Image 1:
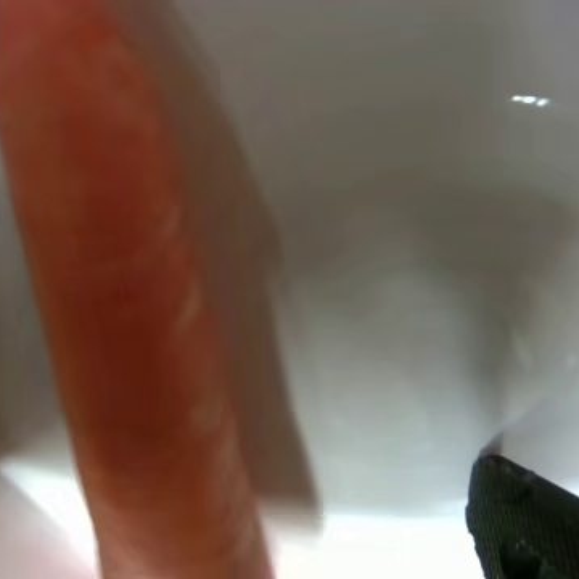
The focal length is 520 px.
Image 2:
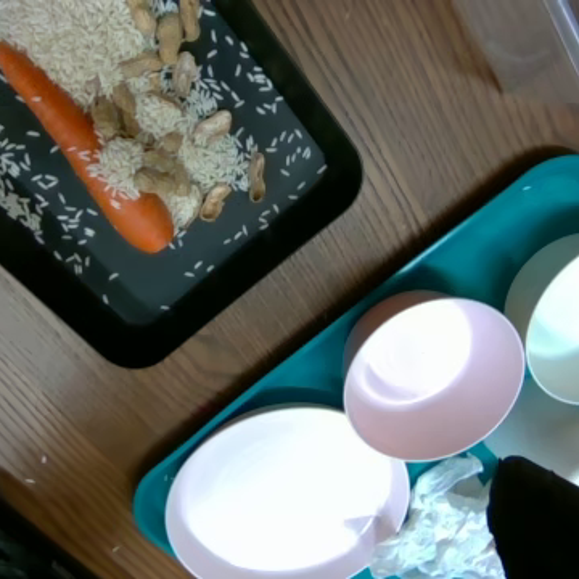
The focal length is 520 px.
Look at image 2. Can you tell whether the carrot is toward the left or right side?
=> Left.
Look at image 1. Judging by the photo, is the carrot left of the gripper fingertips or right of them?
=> Left.
